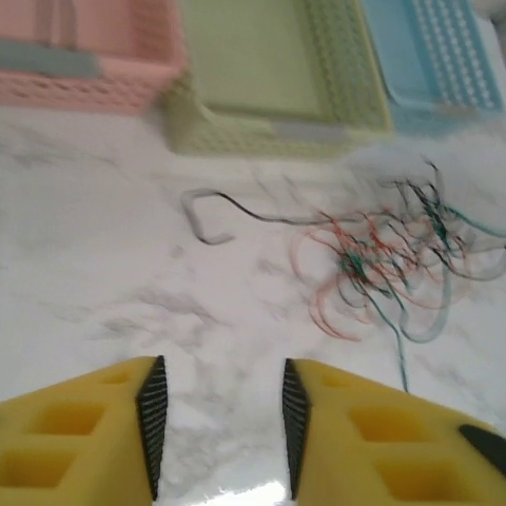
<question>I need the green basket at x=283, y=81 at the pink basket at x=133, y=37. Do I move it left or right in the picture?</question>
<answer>left</answer>
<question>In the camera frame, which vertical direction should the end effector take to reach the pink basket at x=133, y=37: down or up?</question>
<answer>up</answer>
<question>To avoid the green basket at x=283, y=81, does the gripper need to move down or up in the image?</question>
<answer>down</answer>
